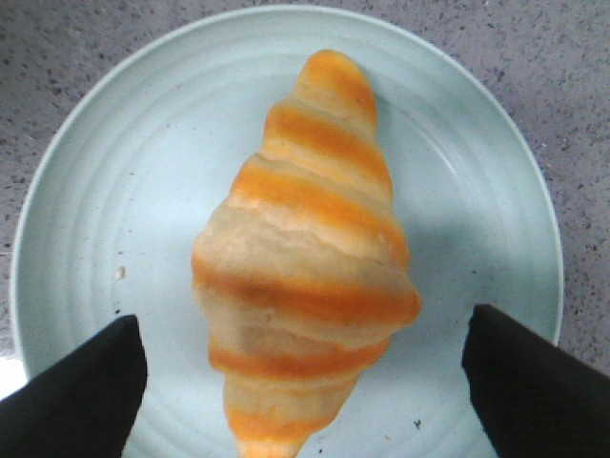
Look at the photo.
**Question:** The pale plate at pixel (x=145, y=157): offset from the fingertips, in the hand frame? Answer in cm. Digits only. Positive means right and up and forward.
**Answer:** (-6.5, 2.8, 8.6)

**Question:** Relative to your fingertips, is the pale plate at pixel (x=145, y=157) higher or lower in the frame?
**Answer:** higher

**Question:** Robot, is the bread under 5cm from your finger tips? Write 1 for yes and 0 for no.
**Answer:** 1

